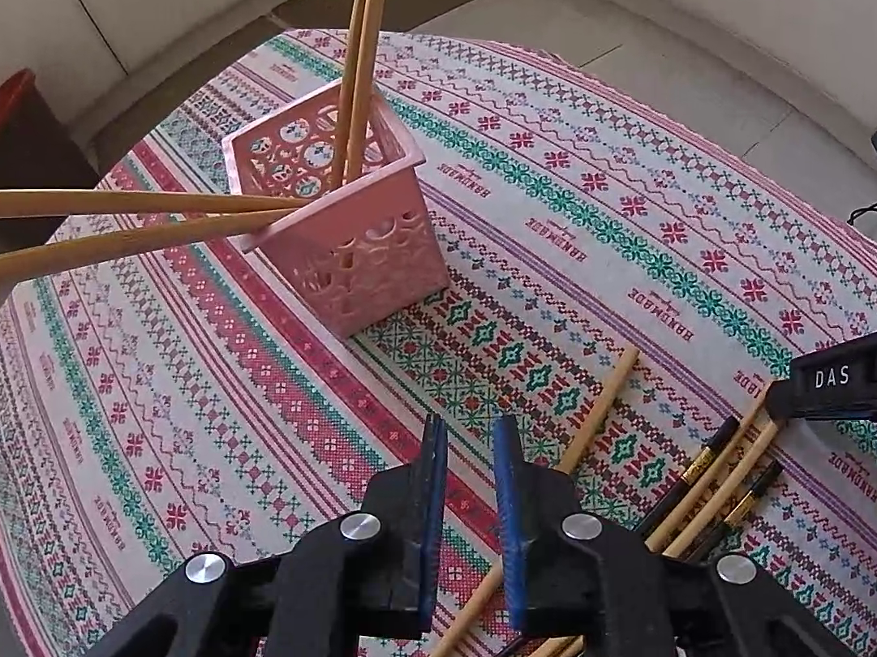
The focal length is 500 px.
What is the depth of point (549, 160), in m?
0.310
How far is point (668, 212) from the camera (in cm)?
28.2
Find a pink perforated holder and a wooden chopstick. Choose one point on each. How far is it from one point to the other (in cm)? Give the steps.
Pink perforated holder: at (360, 252), depth ≈ 21.8 cm
Wooden chopstick: at (469, 615), depth ≈ 19.5 cm
Offset in the image plane ≈ 17.0 cm
Depth offset = 21.8 − 19.5 = 2.3 cm
Straight-line distance = √(offset in the image plane² + depth offset²) = √(17.0² + 2.3²) = 17.2 cm
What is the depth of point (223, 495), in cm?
23.4
